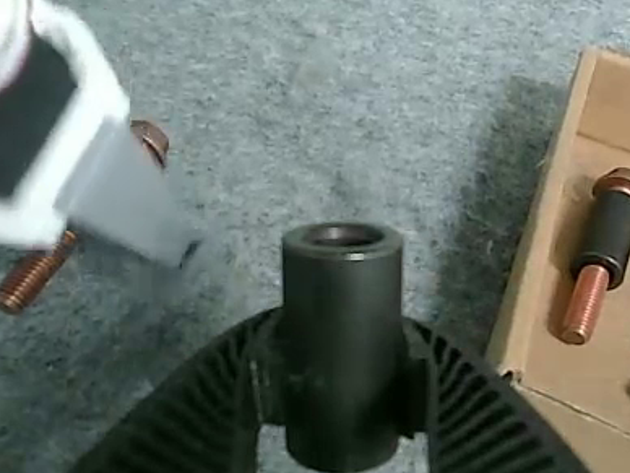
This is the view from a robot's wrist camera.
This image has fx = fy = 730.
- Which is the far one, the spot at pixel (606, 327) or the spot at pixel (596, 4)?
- the spot at pixel (596, 4)
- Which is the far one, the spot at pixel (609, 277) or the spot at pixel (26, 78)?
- the spot at pixel (609, 277)
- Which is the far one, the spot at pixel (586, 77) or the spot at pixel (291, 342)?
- the spot at pixel (586, 77)
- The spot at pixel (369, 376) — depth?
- approx. 11.4 centimeters
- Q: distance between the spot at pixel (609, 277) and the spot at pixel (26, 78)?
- approx. 18.0 centimeters
